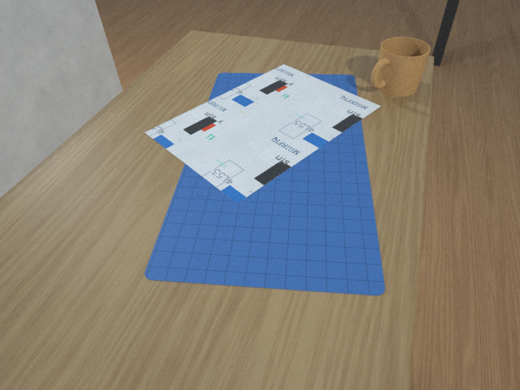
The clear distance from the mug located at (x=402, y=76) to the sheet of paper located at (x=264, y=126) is 2 cm.
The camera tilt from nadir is 46°.
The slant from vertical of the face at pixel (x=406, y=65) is 2°.
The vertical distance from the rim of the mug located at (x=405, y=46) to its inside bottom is 6 cm.
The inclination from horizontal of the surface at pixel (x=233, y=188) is 0°.
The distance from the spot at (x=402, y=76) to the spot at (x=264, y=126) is 23 cm.
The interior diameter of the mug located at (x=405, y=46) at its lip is 7 cm.
